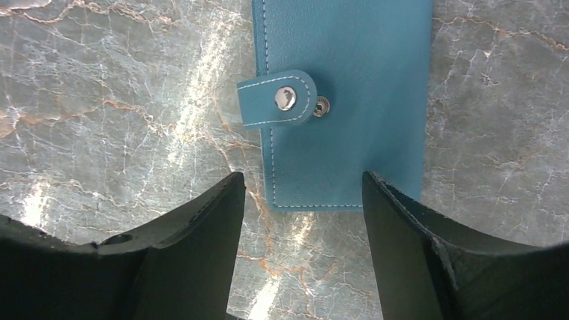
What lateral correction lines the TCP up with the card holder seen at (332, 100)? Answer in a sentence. Laterally, the card holder lies away from the gripper tips by 1.3 centimeters right.
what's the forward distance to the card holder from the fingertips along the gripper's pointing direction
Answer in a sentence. The remaining forward travel before the fingers are even with the card holder is 2.1 centimeters.
